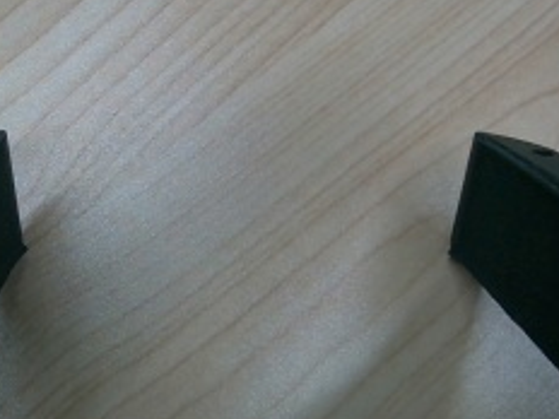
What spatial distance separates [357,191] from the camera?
11.0 cm

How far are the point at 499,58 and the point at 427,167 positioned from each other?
0.035 meters

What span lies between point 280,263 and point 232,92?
39mm

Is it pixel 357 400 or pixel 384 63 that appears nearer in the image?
pixel 357 400

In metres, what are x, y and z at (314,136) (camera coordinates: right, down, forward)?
(0.007, -0.016, 0.112)

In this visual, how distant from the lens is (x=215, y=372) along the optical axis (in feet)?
0.309

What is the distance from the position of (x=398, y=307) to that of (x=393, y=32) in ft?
0.208

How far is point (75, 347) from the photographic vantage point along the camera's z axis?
0.091 meters

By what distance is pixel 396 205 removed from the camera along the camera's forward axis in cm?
11.0

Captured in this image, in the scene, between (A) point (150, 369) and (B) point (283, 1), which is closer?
(A) point (150, 369)

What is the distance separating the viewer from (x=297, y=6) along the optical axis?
0.404 ft

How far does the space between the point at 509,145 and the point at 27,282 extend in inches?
3.43

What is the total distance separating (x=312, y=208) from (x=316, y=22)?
0.046 meters

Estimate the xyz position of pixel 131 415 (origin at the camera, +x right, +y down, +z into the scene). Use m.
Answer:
(-0.026, 0.036, 0.090)

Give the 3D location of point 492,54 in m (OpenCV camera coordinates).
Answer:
(0.048, -0.036, 0.126)

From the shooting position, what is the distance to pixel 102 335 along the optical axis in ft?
0.305

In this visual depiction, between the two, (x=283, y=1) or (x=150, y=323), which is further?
(x=283, y=1)

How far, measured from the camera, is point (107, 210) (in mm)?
100

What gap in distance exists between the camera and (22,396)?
0.287 ft

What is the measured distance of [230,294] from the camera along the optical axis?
0.099 m
